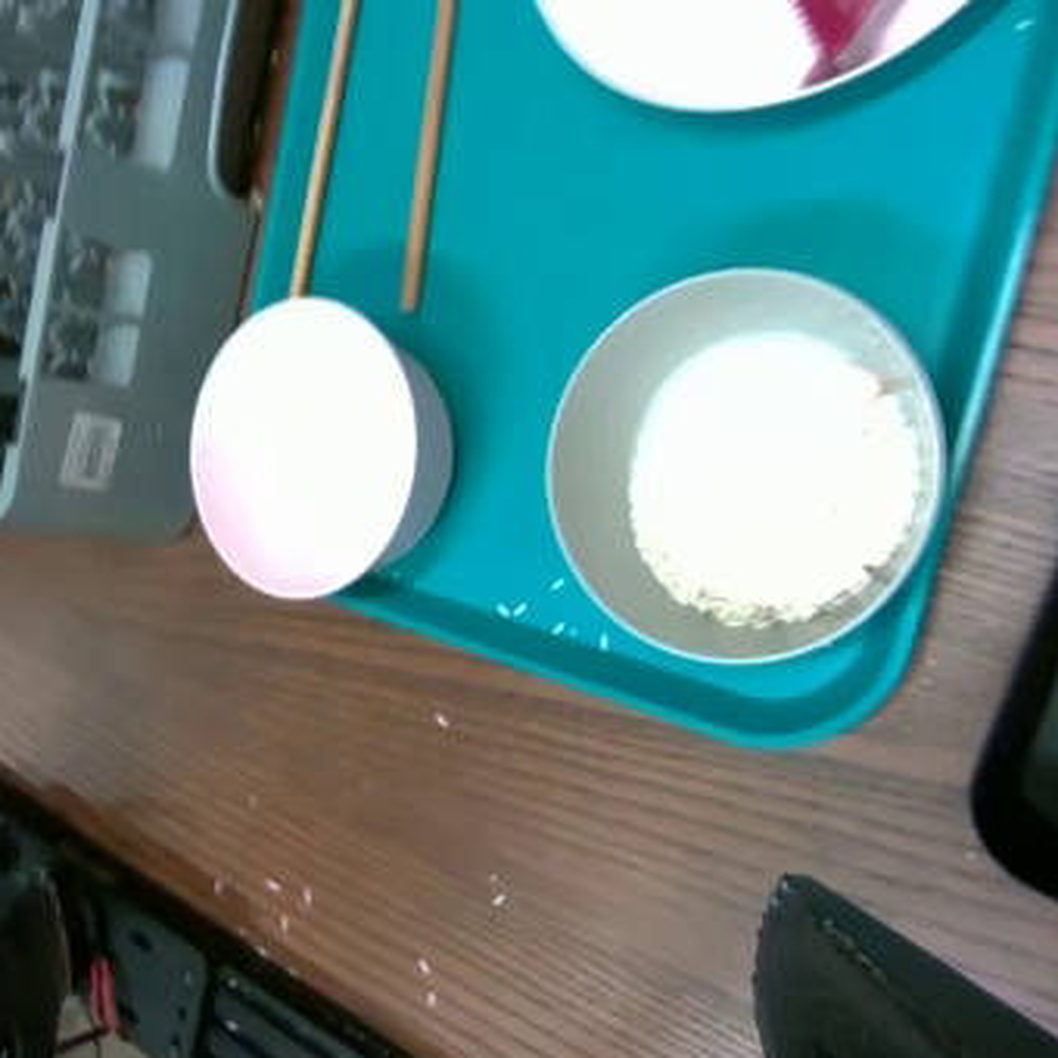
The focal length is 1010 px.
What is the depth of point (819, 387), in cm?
32.4
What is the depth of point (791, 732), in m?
0.327
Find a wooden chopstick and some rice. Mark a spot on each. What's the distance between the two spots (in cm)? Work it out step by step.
Wooden chopstick: pixel (328, 135), depth ≈ 44.9 cm
Rice: pixel (776, 446), depth ≈ 33.4 cm
Difference across the image ≈ 21.8 cm
Depth difference = 44.9 - 33.4 = 11.5 cm
Straight-line distance = √(difference across the image² + depth difference²) = √(21.8² + 11.5²) = 24.6 cm
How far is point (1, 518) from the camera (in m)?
0.435
